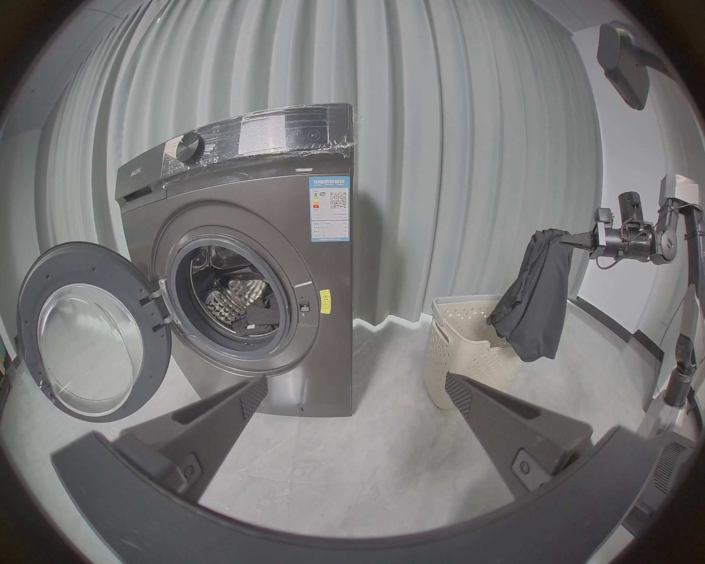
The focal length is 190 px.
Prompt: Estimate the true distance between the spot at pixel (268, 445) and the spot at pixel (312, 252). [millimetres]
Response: 624 mm

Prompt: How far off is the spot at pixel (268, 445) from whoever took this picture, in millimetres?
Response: 458 mm

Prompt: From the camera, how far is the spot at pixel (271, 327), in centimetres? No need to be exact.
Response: 50 cm

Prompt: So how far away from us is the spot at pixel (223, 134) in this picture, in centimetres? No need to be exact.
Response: 24 cm

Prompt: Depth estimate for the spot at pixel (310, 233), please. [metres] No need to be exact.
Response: 0.32 m

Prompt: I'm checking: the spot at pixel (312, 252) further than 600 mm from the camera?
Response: no

